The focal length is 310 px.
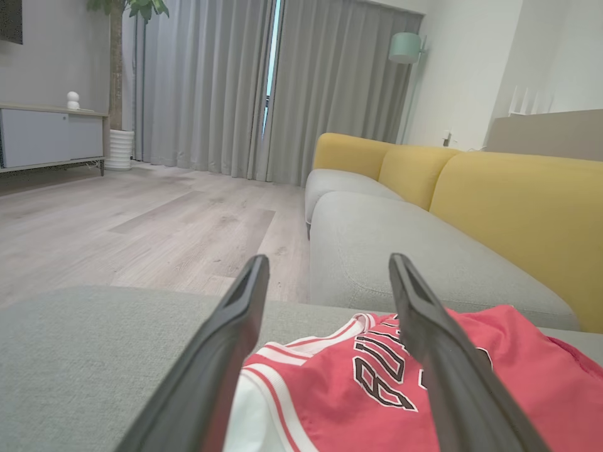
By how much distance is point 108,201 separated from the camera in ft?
6.443

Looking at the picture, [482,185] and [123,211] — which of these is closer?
[482,185]

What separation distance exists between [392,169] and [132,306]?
223.6 cm

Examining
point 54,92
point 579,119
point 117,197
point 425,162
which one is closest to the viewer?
point 579,119

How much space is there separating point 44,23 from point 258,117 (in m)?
1.816

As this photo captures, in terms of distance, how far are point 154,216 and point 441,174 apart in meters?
1.600

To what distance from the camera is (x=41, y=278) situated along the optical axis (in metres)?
1.044

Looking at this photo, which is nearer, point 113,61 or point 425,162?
point 425,162

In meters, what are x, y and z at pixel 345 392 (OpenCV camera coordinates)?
(0.035, 0.133, 0.235)

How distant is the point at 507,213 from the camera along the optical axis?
985 mm

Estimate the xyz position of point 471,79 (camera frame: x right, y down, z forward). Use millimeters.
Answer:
(1125, -975, 1968)

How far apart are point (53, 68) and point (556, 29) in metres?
3.297

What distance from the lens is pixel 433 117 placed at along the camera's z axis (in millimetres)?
2533

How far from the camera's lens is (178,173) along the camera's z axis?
125.54 inches

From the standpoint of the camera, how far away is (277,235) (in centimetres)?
184.1

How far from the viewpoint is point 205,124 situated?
3.473 m

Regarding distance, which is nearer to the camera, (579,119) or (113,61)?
(579,119)

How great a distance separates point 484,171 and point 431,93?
68.89 inches

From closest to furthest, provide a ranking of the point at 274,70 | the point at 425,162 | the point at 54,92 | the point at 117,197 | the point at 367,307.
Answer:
the point at 367,307, the point at 425,162, the point at 117,197, the point at 54,92, the point at 274,70

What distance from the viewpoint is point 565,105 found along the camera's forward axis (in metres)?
1.459

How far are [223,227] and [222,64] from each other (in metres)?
2.281

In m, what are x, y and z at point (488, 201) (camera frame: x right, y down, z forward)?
(0.710, -0.093, 1.108)

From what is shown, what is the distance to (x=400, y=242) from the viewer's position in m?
0.805
